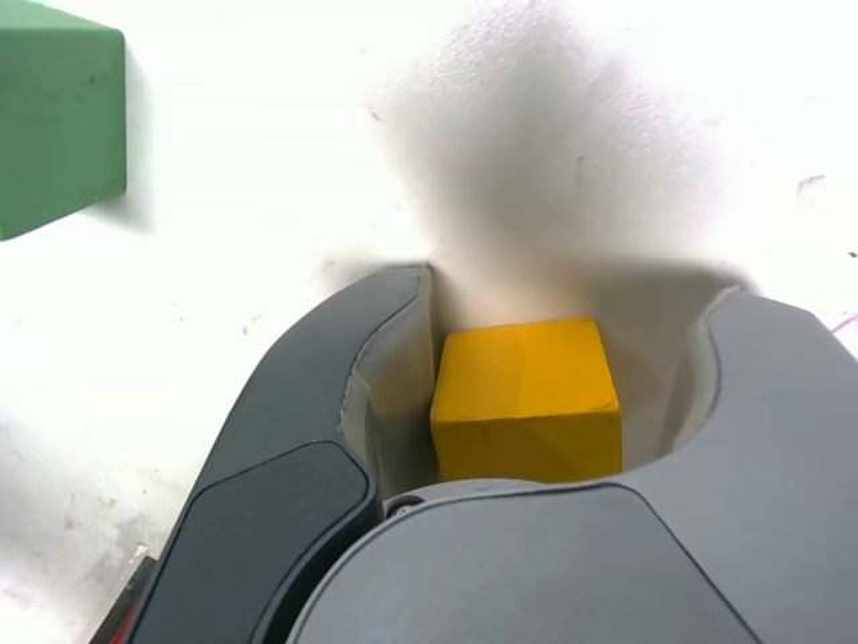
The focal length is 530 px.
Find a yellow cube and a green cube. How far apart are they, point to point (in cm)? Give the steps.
Yellow cube: pixel (526, 405), depth ≈ 11.1 cm
Green cube: pixel (60, 59), depth ≈ 10.5 cm
Gap across the image ≈ 11.9 cm
Depth gap = 11.1 − 10.5 = 0.6 cm
Distance = √(gap across the image² + depth gap²) = √(11.9² + 0.6²) = 11.9 cm
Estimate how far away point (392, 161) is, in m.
0.126
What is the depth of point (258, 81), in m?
0.122
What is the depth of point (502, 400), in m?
0.114
